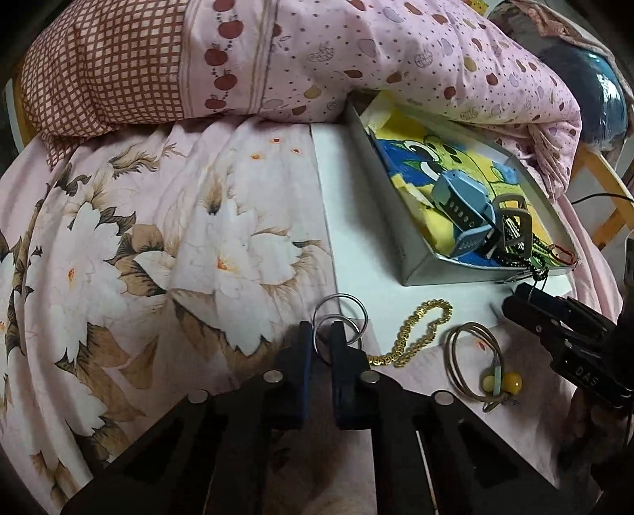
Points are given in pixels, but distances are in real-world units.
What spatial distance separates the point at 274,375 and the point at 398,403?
4.2 centimetres

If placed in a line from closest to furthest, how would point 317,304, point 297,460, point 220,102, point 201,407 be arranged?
point 201,407 < point 297,460 < point 317,304 < point 220,102

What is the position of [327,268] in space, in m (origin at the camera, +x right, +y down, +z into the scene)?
(0.006, 0.001, 0.143)

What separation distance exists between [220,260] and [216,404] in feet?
0.271

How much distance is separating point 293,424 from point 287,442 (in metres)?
0.037

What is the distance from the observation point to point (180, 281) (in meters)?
0.099

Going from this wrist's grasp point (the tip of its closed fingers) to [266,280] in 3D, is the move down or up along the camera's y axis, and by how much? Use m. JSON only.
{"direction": "up", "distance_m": 0.028}

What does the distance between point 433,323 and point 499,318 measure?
0.242 ft

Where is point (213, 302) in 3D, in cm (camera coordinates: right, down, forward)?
(-5.2, 1.7, 11.1)

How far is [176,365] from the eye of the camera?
8.1 centimetres

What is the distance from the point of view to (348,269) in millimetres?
146

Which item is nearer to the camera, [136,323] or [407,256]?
[136,323]

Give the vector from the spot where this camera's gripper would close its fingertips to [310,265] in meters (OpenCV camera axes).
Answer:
(-0.004, -0.036, 0.010)

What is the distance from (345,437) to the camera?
92 millimetres

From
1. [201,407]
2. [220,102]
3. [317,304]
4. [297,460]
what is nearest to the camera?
[201,407]

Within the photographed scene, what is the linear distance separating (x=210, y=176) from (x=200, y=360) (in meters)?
0.119

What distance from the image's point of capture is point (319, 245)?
150mm

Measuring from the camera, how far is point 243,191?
6.30 inches

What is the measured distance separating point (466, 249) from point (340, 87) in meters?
0.191

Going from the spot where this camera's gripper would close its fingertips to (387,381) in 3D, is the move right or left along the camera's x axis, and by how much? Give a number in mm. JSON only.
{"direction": "right", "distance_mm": 24}

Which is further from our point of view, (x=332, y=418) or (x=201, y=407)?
(x=332, y=418)

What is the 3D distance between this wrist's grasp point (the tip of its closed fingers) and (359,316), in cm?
2.4

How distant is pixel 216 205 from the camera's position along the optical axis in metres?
0.135

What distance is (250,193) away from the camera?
0.161m

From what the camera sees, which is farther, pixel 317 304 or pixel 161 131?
pixel 161 131

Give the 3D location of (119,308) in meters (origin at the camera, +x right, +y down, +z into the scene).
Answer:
(-0.104, 0.022, 0.095)

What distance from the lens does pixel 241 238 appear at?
0.139 m
